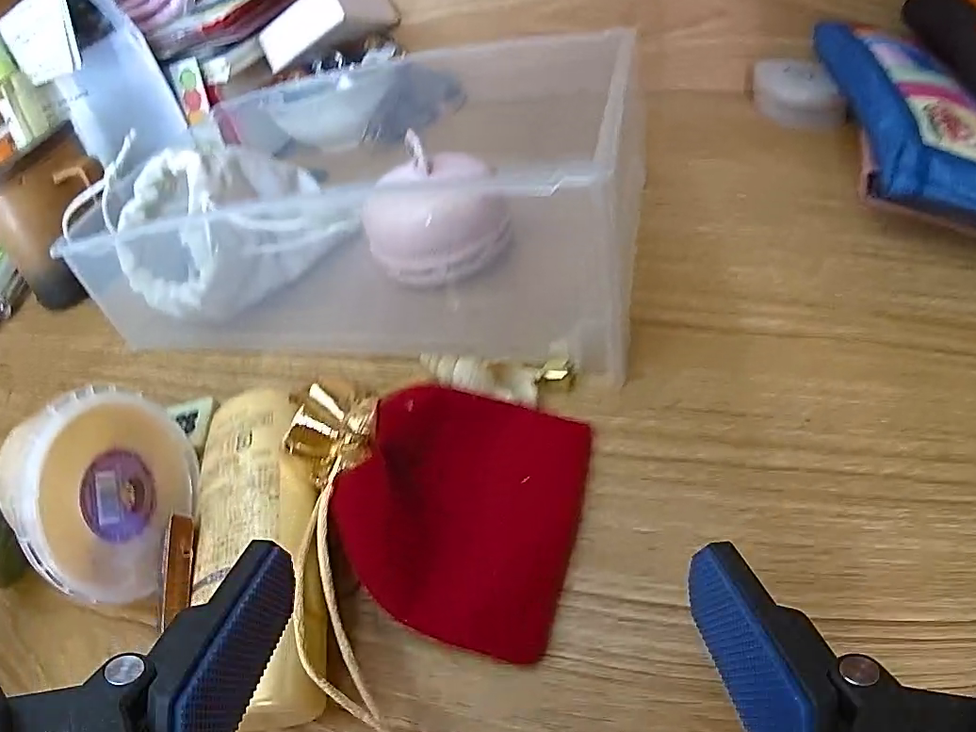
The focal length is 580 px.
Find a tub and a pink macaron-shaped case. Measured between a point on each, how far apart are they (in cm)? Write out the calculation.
Tub: at (98, 496), depth ≈ 14.5 cm
Pink macaron-shaped case: at (442, 222), depth ≈ 16.0 cm
Gap in the image plane ≈ 13.0 cm
Depth gap = 16.0 - 14.5 = 1.5 cm
Distance = sqrt(gap in the image plane^2 + depth gap^2) = sqrt(13.0^2 + 1.5^2) = 13.1 cm
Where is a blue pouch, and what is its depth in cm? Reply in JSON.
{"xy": [951, 152], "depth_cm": 16.8}
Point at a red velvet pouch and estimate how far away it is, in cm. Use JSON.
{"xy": [470, 519], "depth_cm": 15.9}
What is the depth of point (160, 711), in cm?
6.0
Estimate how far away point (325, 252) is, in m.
0.182
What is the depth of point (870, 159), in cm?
22.9
